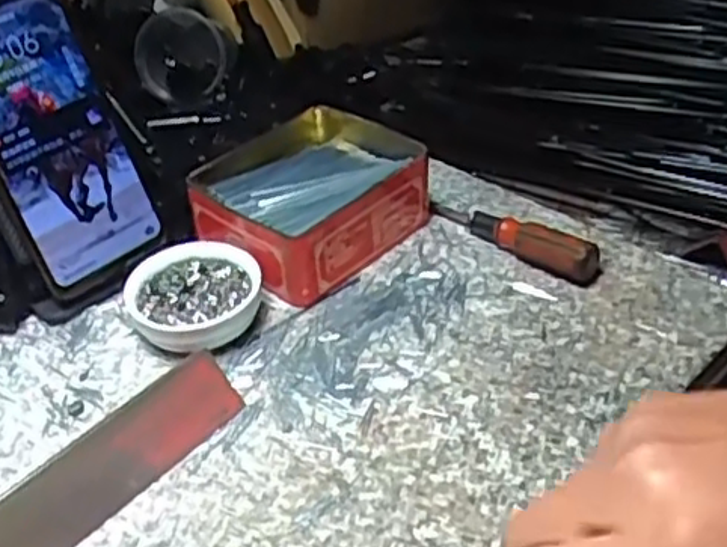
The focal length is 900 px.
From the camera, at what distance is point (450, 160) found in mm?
616

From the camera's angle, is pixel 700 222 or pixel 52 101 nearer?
pixel 52 101

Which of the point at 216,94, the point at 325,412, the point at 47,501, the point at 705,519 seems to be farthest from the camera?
the point at 216,94

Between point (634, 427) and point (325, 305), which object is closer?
point (634, 427)

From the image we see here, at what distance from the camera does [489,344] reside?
471 mm

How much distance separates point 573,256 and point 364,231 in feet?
0.388

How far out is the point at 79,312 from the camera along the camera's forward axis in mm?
504

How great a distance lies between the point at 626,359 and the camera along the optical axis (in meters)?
0.458

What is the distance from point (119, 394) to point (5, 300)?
0.306 ft

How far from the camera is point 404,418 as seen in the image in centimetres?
43.2

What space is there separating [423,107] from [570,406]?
29.4 cm

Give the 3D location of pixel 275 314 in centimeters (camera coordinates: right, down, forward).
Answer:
(-4.9, 2.3, 49.9)

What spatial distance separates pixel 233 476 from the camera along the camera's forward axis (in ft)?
1.341

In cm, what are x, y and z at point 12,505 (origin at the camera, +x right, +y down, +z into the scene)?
(-14.6, 9.7, 36.9)

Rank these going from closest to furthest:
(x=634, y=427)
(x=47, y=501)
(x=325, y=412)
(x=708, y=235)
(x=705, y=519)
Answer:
(x=705, y=519) → (x=634, y=427) → (x=47, y=501) → (x=325, y=412) → (x=708, y=235)

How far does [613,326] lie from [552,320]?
0.101 feet

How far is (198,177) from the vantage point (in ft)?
1.785

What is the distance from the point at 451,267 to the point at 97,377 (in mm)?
207

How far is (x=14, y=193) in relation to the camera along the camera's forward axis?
1.541 feet

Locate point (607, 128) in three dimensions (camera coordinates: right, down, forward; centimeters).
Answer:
(15.9, -9.5, 58.9)

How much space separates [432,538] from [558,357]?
0.128 m

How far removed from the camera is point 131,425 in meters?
0.409

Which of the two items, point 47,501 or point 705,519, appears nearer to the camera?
point 705,519
